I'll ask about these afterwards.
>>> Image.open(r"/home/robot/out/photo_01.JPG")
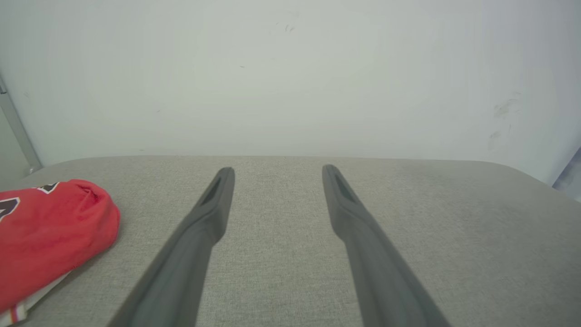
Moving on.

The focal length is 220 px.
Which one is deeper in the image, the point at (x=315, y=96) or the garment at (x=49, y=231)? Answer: the point at (x=315, y=96)
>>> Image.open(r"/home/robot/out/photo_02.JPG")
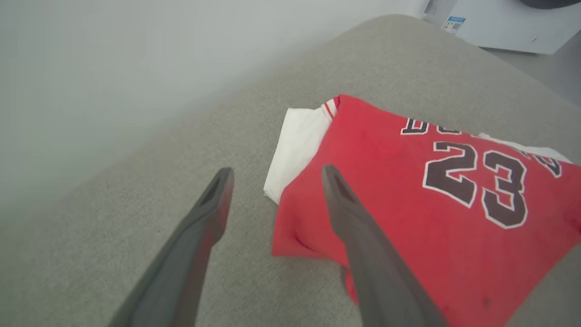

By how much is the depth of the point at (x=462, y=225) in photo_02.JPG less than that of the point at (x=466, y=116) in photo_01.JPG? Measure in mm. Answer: 514 mm
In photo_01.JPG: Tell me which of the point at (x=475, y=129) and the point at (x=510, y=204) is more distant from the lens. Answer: the point at (x=475, y=129)
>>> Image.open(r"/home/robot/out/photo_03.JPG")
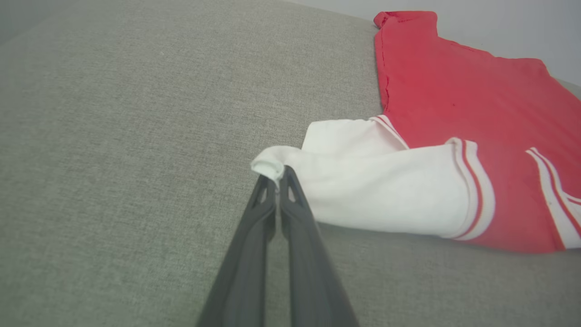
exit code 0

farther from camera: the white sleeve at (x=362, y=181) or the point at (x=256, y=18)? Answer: the point at (x=256, y=18)
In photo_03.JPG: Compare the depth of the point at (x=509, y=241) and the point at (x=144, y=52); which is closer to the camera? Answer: the point at (x=509, y=241)
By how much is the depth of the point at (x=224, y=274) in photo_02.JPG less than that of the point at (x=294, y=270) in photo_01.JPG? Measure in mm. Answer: 35 mm
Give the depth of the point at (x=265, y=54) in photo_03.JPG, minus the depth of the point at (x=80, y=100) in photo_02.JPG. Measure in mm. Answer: -78 mm
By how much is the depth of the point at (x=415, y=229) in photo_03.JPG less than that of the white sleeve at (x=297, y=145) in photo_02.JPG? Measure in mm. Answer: 132 mm
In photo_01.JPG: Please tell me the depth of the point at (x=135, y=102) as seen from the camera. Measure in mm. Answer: around 535 mm
